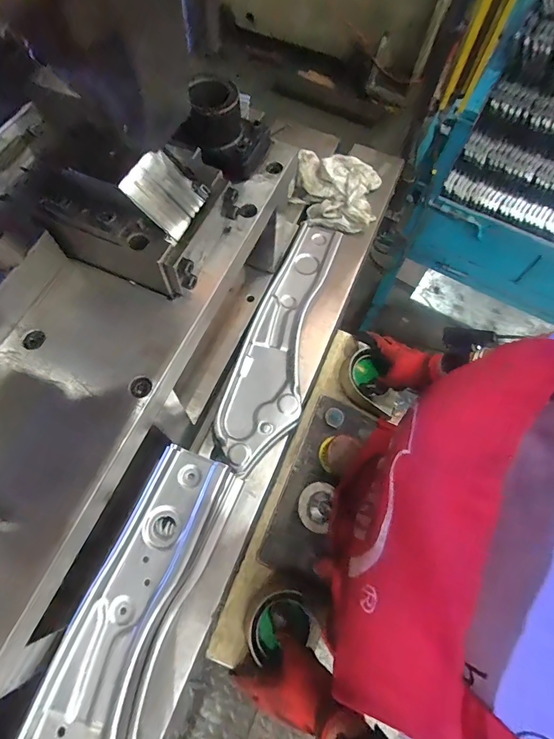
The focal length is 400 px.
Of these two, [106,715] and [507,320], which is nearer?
[106,715]

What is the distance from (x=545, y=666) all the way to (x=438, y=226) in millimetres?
972

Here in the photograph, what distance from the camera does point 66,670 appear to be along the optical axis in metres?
0.399

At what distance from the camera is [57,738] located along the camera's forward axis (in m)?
0.380

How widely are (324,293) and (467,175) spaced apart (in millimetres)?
680

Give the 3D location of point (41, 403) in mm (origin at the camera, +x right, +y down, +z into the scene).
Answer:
(-253, 35, 437)

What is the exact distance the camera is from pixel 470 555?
0.709 feet

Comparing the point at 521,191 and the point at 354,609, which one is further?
the point at 521,191

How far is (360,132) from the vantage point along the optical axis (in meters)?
2.056

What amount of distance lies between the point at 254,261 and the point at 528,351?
472mm

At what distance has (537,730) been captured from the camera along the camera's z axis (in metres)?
0.173

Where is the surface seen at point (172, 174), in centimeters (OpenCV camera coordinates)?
(-9.9, -18.8, 37.7)

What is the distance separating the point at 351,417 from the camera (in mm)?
638

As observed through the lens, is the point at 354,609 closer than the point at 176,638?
Yes

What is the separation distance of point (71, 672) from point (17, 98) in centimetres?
58.3

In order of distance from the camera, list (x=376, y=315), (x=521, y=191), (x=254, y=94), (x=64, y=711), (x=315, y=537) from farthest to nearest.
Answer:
1. (x=254, y=94)
2. (x=376, y=315)
3. (x=521, y=191)
4. (x=315, y=537)
5. (x=64, y=711)

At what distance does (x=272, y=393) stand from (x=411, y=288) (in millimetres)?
1230

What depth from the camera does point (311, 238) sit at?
2.327 ft

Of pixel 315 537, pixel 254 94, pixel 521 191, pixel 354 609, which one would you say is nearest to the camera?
pixel 354 609

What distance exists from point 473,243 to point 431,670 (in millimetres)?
996

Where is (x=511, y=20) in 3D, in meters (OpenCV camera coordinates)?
(0.463, -0.688, 0.759)

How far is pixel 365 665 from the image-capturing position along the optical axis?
0.796 feet

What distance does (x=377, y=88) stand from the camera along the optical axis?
2.182 meters
